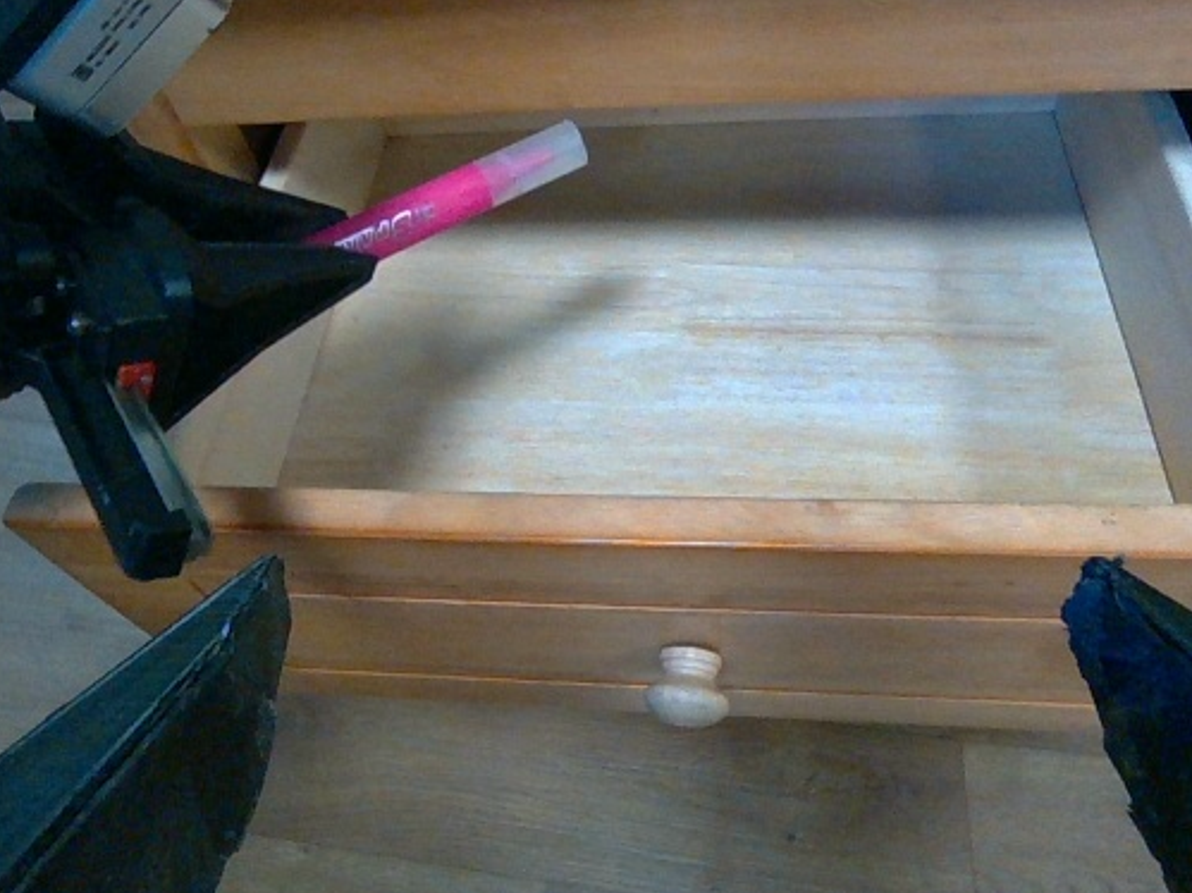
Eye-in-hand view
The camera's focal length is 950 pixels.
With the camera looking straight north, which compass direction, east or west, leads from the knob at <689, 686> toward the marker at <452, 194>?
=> west
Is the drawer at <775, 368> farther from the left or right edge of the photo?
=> left
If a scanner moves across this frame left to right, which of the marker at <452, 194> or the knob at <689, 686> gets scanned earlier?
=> the marker
